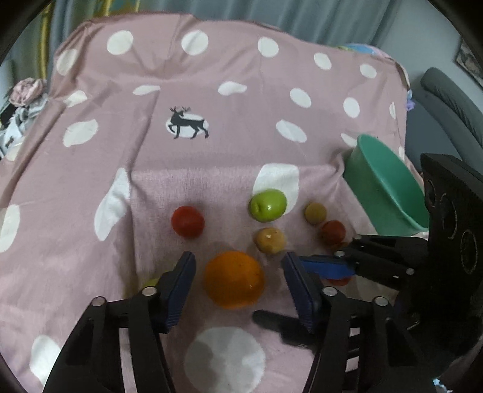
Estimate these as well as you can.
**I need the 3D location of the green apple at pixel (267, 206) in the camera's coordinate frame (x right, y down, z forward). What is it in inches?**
(1.1, 0.0, 7.2)

